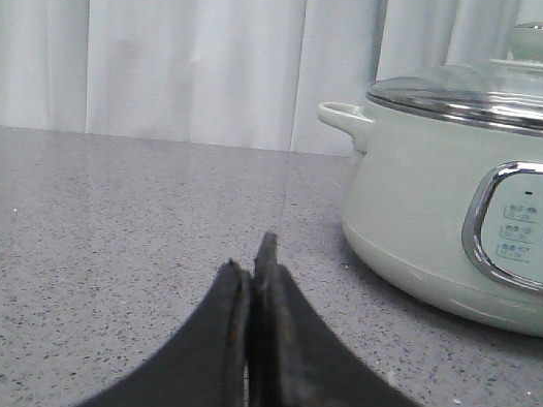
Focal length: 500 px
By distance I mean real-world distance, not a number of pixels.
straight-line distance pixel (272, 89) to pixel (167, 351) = 70.8 centimetres.
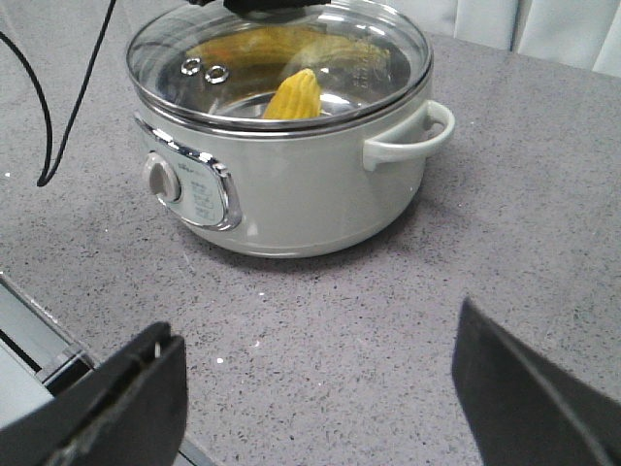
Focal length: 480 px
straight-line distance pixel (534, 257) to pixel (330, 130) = 21.6 centimetres.
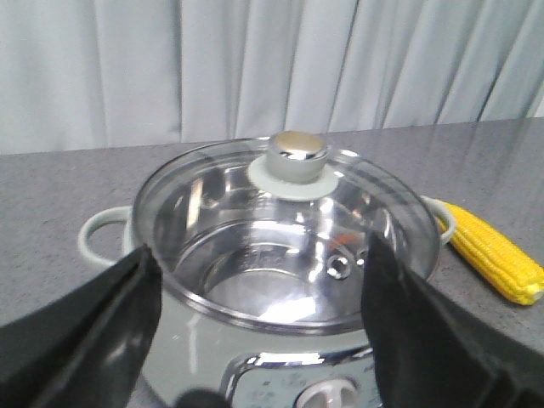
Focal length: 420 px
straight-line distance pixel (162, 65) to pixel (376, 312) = 59.7 centimetres.
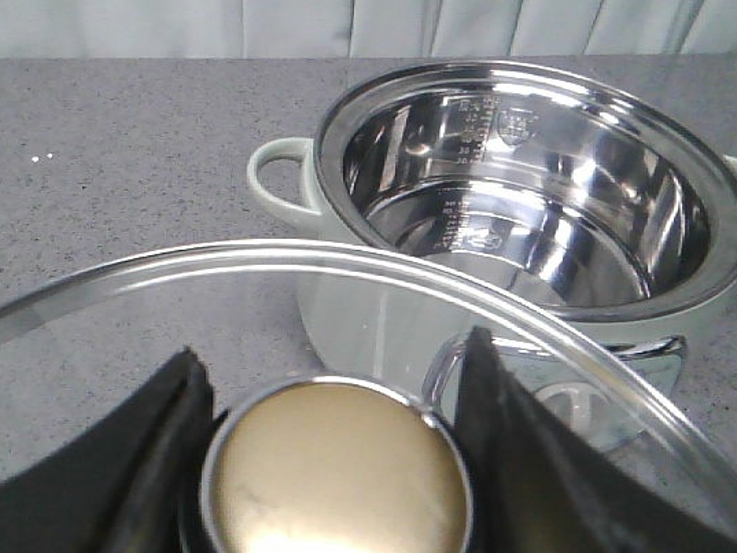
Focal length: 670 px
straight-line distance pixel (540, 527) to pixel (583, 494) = 1.0 centimetres.
